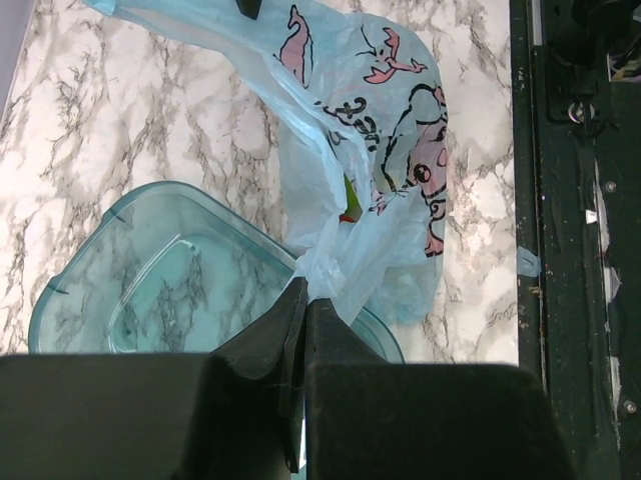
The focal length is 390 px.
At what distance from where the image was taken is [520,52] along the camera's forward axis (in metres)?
0.503

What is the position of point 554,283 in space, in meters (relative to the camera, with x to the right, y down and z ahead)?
(0.260, 0.044, 0.438)

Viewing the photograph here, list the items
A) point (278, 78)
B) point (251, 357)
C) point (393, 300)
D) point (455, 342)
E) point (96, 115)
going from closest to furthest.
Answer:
point (251, 357)
point (278, 78)
point (393, 300)
point (455, 342)
point (96, 115)

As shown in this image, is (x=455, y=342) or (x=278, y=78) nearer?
(x=278, y=78)

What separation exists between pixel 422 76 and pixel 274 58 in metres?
0.162

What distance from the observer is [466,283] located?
0.446 meters

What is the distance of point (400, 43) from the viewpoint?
1.271 feet

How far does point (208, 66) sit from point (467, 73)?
0.351m

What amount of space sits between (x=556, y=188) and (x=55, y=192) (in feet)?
2.115

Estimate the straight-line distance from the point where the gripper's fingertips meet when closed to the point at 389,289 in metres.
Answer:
0.255

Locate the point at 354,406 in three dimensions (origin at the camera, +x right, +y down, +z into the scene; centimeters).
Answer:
(0.2, 1.3, 3.0)

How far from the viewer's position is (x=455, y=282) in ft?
1.468

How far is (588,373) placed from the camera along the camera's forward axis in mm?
413

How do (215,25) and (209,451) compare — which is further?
(215,25)

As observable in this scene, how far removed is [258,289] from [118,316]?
17.9 cm

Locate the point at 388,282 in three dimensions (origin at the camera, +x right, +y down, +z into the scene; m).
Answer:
(0.064, 0.037, 0.389)

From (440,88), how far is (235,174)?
26.5 centimetres

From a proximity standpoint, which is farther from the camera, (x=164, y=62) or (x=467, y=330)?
(x=164, y=62)

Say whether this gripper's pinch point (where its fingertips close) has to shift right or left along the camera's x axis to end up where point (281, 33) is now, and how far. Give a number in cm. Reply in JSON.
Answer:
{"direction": "left", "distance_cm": 2.7}

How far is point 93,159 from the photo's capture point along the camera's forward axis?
53.4cm

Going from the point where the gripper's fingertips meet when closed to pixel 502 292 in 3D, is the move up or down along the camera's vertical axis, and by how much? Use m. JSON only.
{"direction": "down", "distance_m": 0.035}

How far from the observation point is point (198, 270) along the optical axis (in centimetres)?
48.2

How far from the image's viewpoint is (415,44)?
401 millimetres

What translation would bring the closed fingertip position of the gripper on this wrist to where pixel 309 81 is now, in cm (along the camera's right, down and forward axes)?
(-0.5, -16.4, 19.9)

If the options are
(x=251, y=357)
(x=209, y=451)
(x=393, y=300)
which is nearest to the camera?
(x=209, y=451)

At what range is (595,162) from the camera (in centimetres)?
45.8

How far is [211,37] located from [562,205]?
41.3cm
